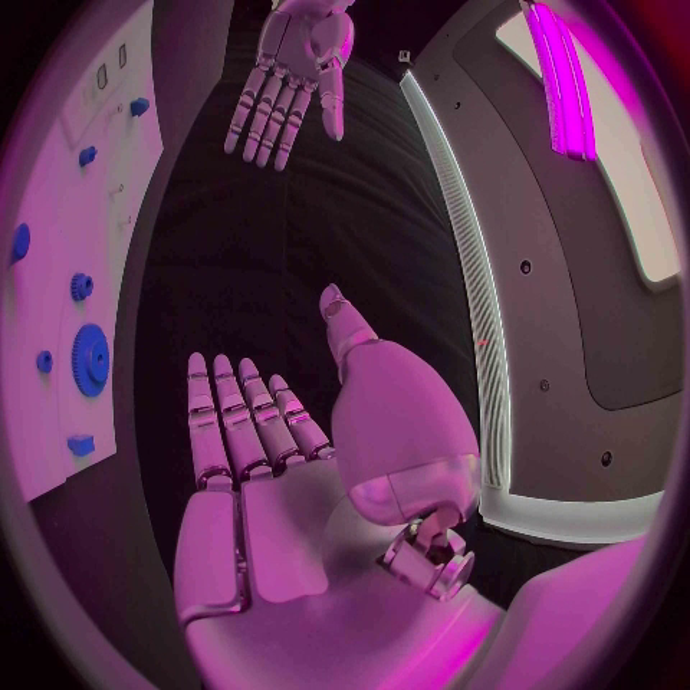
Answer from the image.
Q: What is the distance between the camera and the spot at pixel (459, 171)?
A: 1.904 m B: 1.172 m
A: B
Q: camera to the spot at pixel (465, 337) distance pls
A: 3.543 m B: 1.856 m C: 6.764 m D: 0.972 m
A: D
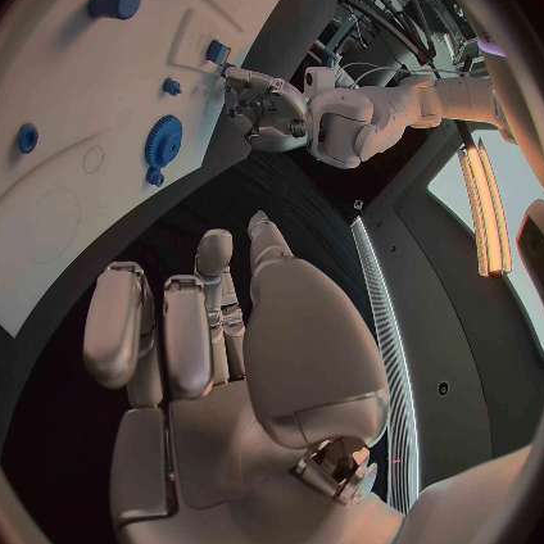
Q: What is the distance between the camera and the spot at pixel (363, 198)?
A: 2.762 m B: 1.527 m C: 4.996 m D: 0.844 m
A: A
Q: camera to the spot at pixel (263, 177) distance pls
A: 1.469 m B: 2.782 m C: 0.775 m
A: A
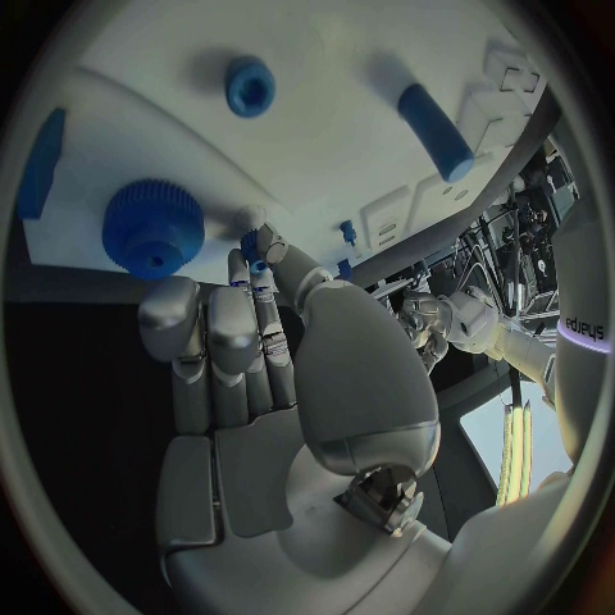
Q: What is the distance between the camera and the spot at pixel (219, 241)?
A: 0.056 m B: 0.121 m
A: B
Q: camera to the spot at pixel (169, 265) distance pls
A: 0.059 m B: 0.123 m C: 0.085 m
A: C
